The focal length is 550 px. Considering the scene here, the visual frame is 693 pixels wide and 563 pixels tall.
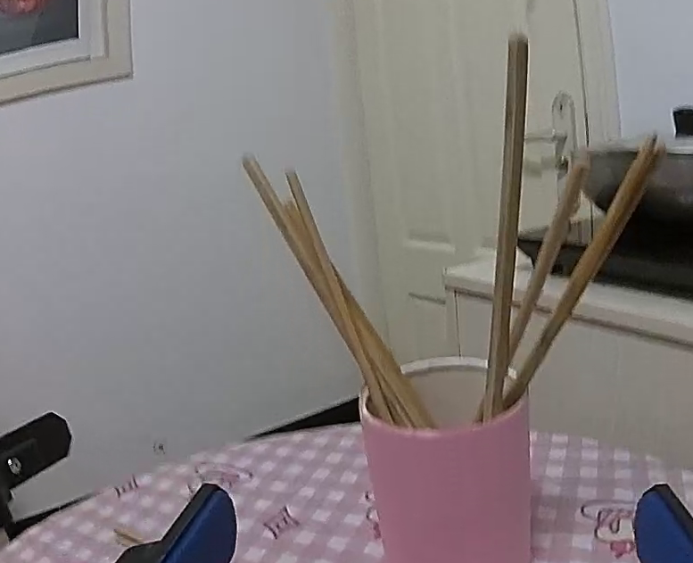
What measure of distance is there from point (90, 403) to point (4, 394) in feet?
0.88

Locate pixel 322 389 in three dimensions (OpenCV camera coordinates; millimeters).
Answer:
(-83, 353, 1810)

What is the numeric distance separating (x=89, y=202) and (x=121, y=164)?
0.13m

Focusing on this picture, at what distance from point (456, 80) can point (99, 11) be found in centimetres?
106.2

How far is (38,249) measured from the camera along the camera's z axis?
1360 millimetres

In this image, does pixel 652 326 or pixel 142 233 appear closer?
pixel 652 326

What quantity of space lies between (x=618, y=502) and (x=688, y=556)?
26.1cm

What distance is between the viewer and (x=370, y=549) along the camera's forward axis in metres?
0.30

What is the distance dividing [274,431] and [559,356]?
4.453ft

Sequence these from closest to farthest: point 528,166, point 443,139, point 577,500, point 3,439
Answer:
point 3,439
point 577,500
point 528,166
point 443,139

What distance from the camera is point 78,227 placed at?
1.41 metres

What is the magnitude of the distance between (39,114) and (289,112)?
29.47 inches

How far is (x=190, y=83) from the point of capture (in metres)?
1.50

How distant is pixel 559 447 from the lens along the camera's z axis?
369 mm

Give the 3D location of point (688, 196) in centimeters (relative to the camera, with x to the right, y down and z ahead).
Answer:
(35.4, -9.9, 49.8)

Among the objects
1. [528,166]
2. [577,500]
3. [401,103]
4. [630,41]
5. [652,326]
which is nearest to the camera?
[577,500]

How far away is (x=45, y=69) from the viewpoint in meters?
1.30

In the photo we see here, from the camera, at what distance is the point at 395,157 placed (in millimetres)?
1563

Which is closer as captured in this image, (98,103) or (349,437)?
(349,437)

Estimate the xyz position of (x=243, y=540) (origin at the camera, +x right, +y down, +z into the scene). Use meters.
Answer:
(-0.071, 0.162, 0.324)

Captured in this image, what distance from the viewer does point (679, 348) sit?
408mm

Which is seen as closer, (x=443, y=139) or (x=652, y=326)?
(x=652, y=326)

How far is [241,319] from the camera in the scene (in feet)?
5.43
